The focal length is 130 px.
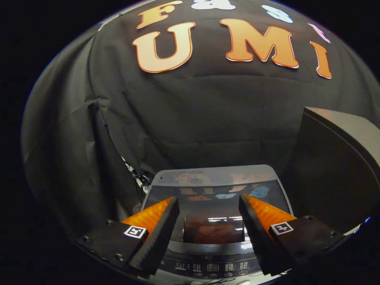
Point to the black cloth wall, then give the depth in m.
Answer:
(204,114), 0.577 m

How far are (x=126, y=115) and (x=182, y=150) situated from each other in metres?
0.397

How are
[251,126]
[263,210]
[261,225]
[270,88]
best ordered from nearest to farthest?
[261,225]
[263,210]
[270,88]
[251,126]

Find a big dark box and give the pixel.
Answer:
(340, 166)

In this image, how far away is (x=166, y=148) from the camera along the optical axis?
0.729 metres

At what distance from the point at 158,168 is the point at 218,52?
2.732ft

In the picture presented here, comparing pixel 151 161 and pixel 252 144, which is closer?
pixel 252 144

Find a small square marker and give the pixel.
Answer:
(135, 231)

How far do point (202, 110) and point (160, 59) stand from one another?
1.181ft

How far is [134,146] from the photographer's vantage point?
0.736 m

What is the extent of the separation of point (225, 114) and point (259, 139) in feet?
0.780

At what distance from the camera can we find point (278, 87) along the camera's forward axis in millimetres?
426

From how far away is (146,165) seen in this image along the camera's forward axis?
0.811 meters

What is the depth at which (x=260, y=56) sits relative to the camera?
359mm

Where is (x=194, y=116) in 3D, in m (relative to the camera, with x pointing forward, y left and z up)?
(0.592, -0.016, 0.140)

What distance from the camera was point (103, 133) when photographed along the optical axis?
1.886 feet

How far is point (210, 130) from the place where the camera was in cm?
61.5

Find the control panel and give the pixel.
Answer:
[210, 268]

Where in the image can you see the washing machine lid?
[214,206]

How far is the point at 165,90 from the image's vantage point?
54.7 cm

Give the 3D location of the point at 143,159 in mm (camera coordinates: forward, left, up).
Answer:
(788, 309, -123)

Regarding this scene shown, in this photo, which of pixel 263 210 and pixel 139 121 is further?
pixel 139 121
